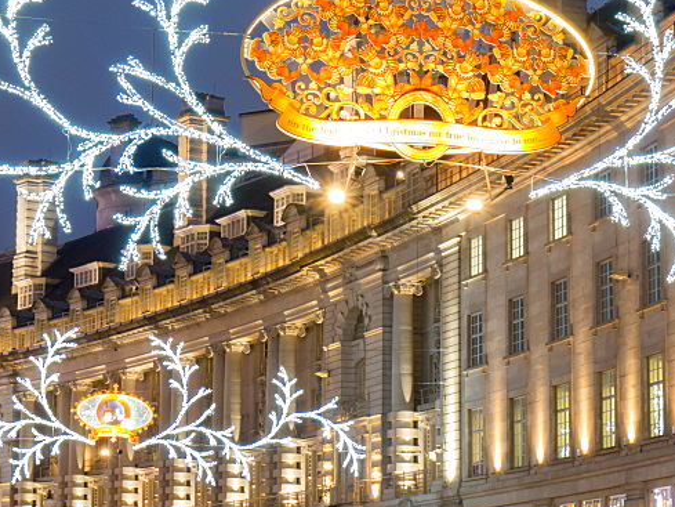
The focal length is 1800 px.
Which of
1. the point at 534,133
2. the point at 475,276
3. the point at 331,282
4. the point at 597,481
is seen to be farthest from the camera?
the point at 331,282

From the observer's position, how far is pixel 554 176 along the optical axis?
5433 centimetres

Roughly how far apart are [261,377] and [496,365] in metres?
21.2

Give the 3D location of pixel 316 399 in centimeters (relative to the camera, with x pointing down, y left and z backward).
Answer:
(572, 81, -7047)

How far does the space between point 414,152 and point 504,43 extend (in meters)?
1.56

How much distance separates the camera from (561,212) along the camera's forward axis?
5286cm

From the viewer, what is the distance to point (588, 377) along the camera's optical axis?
50448 mm

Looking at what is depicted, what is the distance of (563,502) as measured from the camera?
5176 centimetres

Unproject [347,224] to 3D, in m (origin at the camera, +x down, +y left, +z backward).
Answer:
(-1.09, -0.37, -68.19)

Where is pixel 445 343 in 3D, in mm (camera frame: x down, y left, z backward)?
(2990, -3591, -60066)

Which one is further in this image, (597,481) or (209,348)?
(209,348)

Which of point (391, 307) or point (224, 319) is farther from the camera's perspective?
point (224, 319)

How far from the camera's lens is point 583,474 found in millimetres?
50361

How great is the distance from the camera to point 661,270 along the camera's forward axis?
46978mm

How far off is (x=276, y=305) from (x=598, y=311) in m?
25.6

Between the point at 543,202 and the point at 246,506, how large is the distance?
2567 centimetres

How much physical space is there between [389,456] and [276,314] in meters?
12.6

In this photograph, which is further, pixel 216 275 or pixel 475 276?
pixel 216 275

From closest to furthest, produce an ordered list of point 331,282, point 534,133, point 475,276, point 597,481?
point 534,133
point 597,481
point 475,276
point 331,282

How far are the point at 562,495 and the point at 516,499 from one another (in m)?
2.76

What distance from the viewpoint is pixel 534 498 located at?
5284 centimetres

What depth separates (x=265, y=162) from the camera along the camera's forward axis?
68.0 ft

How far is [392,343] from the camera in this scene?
64.1m
